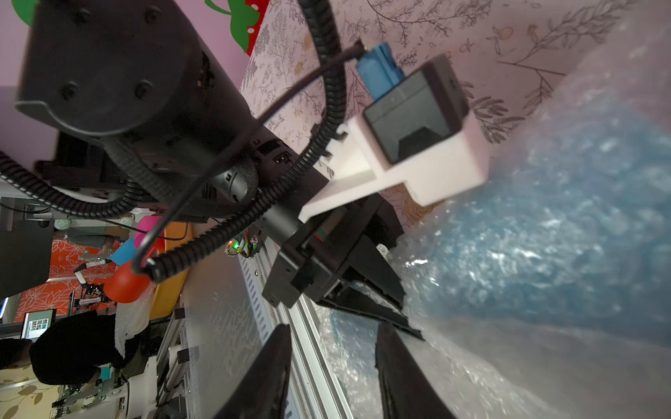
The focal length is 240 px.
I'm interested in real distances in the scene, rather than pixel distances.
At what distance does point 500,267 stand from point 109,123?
14.6cm

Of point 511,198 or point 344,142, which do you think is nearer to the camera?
point 511,198

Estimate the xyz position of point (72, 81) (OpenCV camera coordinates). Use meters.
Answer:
(-0.089, -0.040, 0.080)

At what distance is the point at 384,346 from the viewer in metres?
0.08

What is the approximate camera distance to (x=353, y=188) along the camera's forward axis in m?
0.11

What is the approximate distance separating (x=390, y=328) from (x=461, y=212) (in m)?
0.05

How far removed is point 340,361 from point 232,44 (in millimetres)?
641

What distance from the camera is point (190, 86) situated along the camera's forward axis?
8.5cm

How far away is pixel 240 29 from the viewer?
1.764ft

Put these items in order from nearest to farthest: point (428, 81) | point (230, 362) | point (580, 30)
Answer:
point (428, 81)
point (580, 30)
point (230, 362)

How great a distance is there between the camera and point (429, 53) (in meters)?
0.21

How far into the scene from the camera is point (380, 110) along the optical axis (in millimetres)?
89

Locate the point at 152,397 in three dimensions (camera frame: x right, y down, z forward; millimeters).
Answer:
(-569, 570, 746)

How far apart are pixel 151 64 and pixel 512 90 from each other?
0.21m

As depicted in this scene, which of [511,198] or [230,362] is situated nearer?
[511,198]

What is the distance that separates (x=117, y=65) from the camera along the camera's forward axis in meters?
0.08

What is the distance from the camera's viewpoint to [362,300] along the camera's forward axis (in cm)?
15.8
